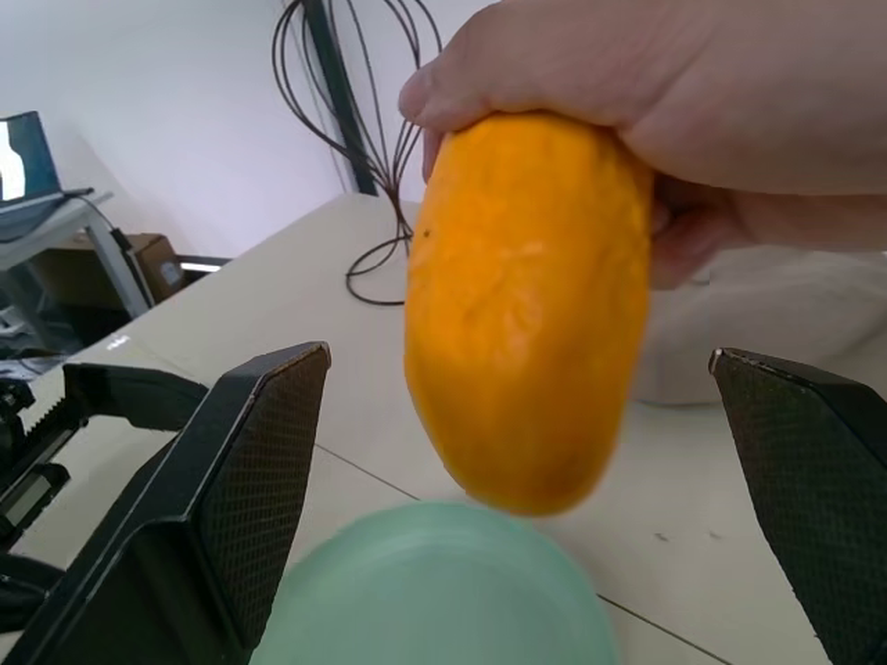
the fruit at (527, 306) span across = 4.7 centimeters
the fruit at (527, 306) actual length = 7.7 centimeters
